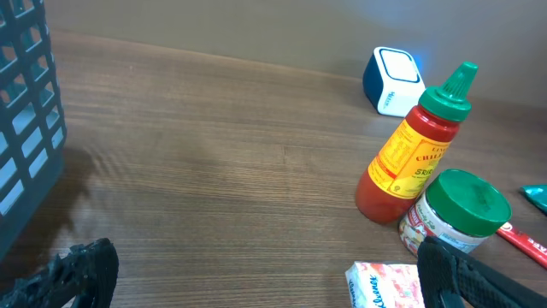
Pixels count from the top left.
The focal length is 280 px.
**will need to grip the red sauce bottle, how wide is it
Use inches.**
Edge to edge, the red sauce bottle spans 1.8 inches.

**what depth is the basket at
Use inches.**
From where the picture was taken, the basket is about 8.4 inches away.

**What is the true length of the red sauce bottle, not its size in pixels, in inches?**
The estimated length of the red sauce bottle is 7.0 inches.

